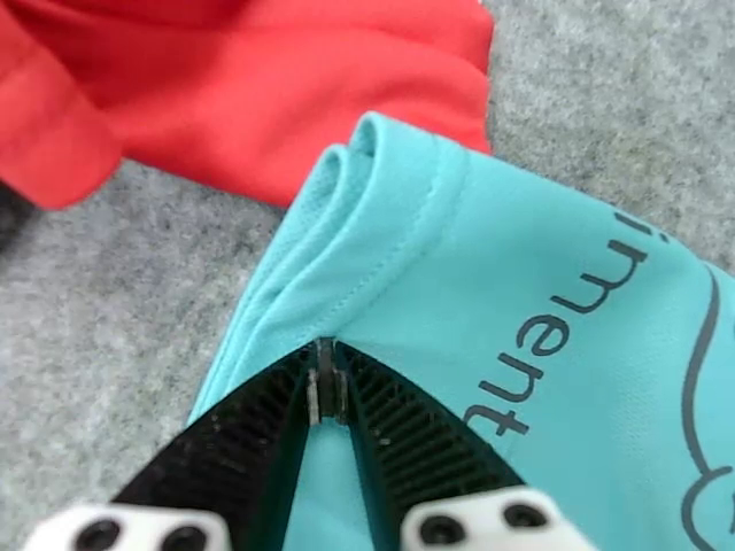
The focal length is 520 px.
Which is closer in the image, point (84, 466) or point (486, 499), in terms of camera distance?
point (486, 499)

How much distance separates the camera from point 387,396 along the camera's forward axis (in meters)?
0.107

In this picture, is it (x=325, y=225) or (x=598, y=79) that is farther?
(x=598, y=79)

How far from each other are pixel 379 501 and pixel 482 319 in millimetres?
54

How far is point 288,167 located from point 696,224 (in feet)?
0.358

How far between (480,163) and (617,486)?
0.286 feet

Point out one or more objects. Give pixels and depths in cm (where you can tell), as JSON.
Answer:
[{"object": "teal shirt", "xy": [507, 276], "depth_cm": 11.9}, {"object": "red shirt", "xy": [230, 82]}]

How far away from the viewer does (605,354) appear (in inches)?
4.94

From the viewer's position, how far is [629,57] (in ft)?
0.447

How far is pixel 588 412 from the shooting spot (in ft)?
0.420

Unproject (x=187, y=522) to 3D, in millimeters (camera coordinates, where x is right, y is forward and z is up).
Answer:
(-23, 72, -35)

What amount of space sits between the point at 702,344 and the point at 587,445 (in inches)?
1.42

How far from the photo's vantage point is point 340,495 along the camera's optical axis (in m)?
0.123

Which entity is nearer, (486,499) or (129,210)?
(486,499)

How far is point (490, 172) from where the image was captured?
10.9cm

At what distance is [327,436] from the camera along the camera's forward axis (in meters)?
0.122

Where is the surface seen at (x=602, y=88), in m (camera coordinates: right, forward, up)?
(0.064, 0.136, 0.047)

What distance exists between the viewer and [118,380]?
0.130m
